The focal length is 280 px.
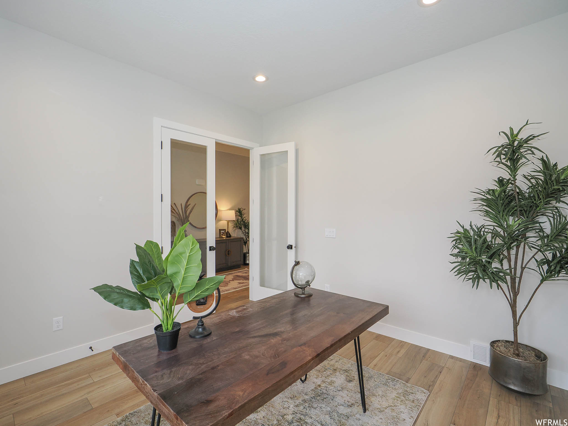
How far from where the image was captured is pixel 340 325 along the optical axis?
1.60 meters

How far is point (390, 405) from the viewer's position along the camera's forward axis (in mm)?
1881

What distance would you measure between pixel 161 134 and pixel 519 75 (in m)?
3.36

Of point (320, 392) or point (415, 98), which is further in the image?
point (415, 98)

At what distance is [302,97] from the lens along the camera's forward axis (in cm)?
362

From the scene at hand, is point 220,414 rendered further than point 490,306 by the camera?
No

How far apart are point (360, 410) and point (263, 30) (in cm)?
290

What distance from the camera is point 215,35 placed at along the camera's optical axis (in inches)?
91.2

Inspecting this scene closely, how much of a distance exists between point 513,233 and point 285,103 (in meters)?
2.96

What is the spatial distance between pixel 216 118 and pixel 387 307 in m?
2.97

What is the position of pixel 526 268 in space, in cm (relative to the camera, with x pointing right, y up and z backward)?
(192, -44, -219)

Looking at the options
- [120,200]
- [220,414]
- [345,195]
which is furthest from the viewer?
[345,195]

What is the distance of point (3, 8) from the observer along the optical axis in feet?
6.61

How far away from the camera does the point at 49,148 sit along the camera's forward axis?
235cm

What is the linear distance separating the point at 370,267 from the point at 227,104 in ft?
9.07

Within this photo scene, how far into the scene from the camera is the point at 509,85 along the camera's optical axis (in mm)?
2305

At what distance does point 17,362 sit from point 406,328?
3.47 m

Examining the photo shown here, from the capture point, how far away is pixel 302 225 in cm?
374

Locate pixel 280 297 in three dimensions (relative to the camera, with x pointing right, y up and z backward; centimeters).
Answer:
(-3, -64, -210)

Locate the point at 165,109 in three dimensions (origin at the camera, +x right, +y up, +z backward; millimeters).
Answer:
(-1318, 1152, -3086)

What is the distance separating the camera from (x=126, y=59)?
2.70 metres

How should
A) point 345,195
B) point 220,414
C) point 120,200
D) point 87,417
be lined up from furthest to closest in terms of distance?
point 345,195 → point 120,200 → point 87,417 → point 220,414

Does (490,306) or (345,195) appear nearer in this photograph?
(490,306)
